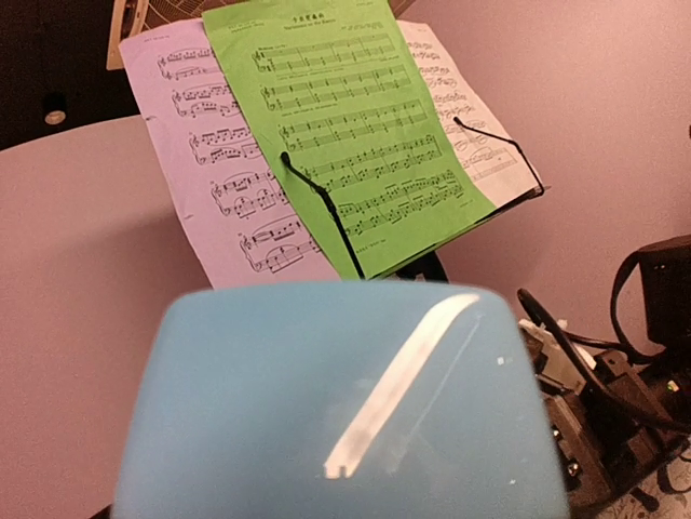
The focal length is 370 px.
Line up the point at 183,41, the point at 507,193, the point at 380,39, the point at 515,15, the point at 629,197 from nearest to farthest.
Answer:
1. the point at 183,41
2. the point at 380,39
3. the point at 507,193
4. the point at 629,197
5. the point at 515,15

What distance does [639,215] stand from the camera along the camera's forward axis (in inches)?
19.43

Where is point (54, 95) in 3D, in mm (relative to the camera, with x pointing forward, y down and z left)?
(1599, -954, 1731)

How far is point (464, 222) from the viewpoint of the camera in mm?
340

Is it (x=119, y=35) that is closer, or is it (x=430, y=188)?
(x=430, y=188)

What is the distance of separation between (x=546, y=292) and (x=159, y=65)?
0.754 meters

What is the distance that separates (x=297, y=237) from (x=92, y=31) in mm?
2121

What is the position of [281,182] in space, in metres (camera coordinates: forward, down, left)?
(0.274, -0.055, 0.047)

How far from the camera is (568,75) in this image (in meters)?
0.517

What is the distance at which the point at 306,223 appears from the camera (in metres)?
0.266

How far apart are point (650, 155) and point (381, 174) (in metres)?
0.505

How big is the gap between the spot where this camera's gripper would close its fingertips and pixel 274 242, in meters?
0.172

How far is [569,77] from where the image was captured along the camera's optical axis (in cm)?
51.6

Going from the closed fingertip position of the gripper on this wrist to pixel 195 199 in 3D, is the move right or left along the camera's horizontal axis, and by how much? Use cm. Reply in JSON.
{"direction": "left", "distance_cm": 10.1}

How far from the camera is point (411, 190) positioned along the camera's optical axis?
332 millimetres

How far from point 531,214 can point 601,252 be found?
16.1cm

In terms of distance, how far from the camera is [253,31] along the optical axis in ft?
0.996

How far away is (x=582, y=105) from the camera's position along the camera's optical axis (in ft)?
1.695

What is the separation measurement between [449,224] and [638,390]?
0.749 feet

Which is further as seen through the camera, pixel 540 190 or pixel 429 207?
pixel 540 190

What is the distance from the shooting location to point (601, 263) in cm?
57.1

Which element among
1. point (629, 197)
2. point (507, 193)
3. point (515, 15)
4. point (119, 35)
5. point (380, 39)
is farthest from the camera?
point (119, 35)

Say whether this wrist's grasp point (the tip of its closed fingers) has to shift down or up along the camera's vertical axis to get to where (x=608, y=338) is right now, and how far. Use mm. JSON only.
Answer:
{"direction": "down", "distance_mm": 116}

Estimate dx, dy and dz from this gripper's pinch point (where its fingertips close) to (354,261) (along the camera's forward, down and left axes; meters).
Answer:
(0.169, -0.047, -0.008)

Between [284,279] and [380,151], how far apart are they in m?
0.164

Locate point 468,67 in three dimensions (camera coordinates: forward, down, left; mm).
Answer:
(661, -384, -258)
